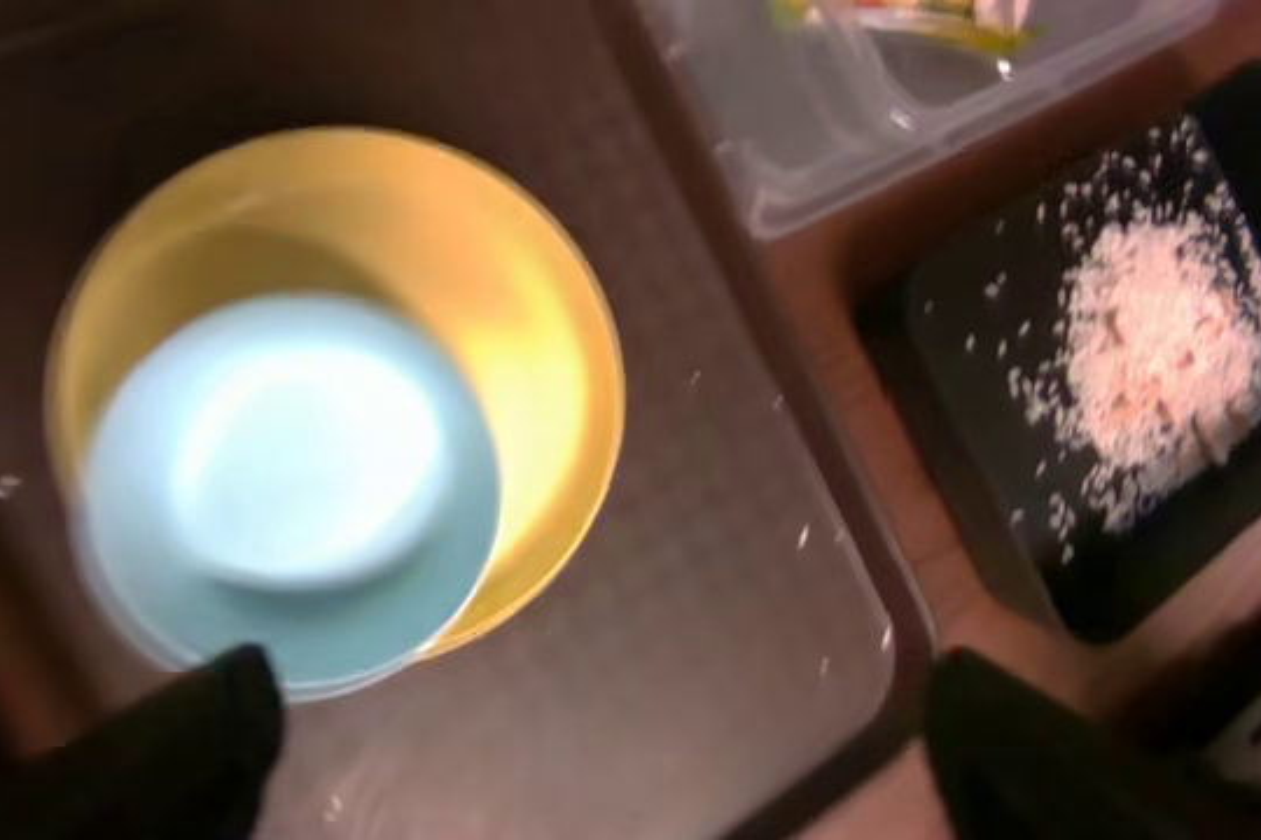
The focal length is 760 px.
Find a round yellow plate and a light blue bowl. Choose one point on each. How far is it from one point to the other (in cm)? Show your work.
Round yellow plate: at (519, 304), depth ≈ 28.9 cm
Light blue bowl: at (288, 470), depth ≈ 26.7 cm
Gap in the image plane ≈ 10.0 cm
Depth gap = 28.9 − 26.7 = 2.2 cm
Distance = √(gap in the image plane² + depth gap²) = √(10.0² + 2.2²) = 10.2 cm
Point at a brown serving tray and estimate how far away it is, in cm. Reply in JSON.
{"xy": [704, 610], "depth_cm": 30.9}
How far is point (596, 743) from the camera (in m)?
0.29
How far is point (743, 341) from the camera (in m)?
0.32
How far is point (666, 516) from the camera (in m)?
0.31
